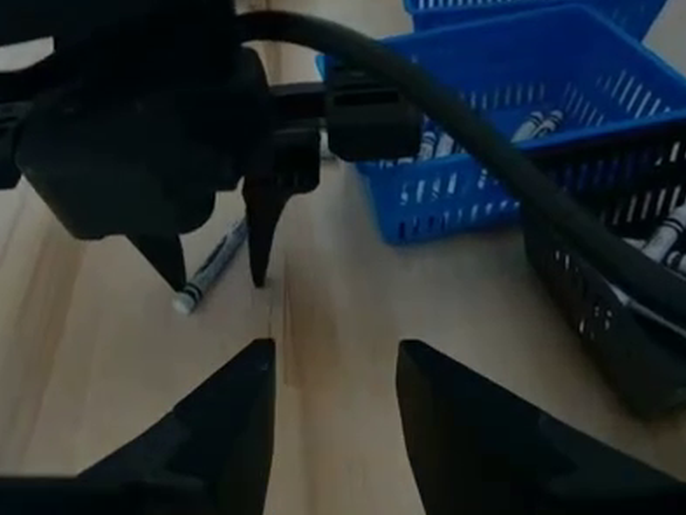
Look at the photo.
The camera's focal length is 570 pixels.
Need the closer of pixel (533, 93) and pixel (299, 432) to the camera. pixel (299, 432)
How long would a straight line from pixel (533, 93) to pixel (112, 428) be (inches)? ~11.4 inches
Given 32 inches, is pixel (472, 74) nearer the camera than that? yes
